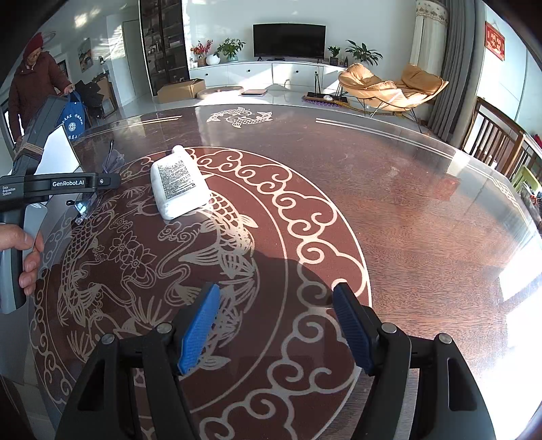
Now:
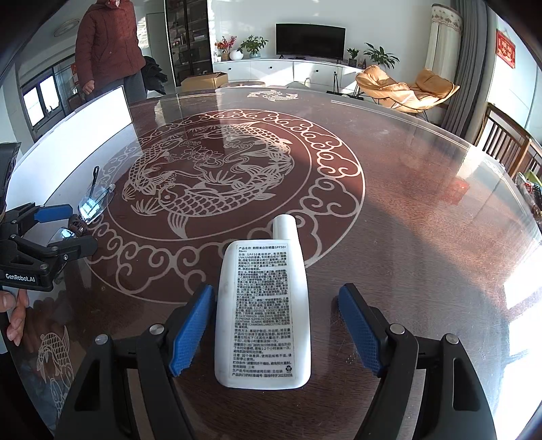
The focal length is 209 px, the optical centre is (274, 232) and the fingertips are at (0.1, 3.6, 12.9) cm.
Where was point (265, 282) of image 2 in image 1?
out of view
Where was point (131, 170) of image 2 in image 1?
[63, 265]
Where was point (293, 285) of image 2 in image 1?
out of view
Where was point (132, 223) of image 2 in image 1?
[75, 367]
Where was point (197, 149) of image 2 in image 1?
[126, 240]
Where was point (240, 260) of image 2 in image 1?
out of view
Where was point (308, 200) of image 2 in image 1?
[280, 368]
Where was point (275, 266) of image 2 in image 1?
out of view
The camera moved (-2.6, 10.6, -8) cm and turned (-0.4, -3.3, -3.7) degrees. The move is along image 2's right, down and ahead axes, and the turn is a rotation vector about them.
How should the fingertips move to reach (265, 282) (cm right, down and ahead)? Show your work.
Same point in image 1: out of view, so can't triangulate
Depth by eye ≈ 11.3 cm
Right of the camera = (x - centre x) * depth / focal length = (265 - 274) * 11.3 / 209 = -0.5 cm
Down from the camera = (y - centre y) * depth / focal length = (282 - 232) * 11.3 / 209 = 2.7 cm
Offset = (right, down, depth) - fingertips = (-0.5, 2.7, 11.3) - (0.1, 3.6, 12.9) = (-0.6, -0.9, -1.6) cm
Between the fingers? maybe
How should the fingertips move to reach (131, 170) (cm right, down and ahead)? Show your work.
Same point in image 1: (63, 265)
Lens distortion: too large to triangulate
Depth by eye ≈ 22.7 cm
Right of the camera ≈ -19.4 cm
Down from the camera ≈ -8.6 cm
Offset = (right, down, depth) - fingertips = (-19.4, -8.6, 22.7) - (0.1, 3.6, 12.9) = (-19.5, -12.2, 9.8) cm
Between the fingers? no
